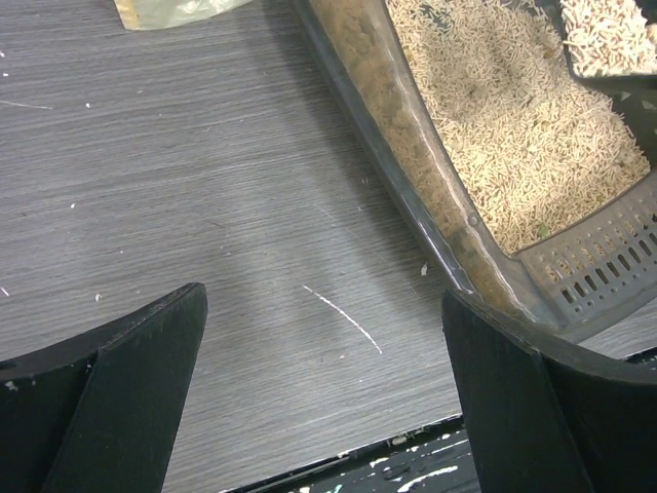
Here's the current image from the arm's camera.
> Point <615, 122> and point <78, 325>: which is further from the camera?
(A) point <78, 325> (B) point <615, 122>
B
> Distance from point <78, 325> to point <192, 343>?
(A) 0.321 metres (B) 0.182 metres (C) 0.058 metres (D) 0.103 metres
B
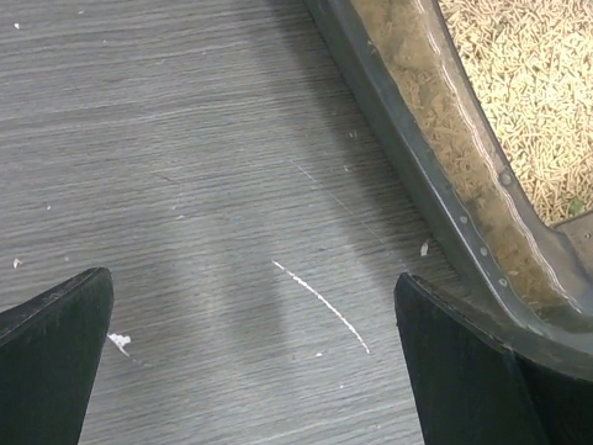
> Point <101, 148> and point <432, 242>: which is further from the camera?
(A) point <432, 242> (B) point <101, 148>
A
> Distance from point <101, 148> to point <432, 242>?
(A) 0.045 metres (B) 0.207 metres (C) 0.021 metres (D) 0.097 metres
B
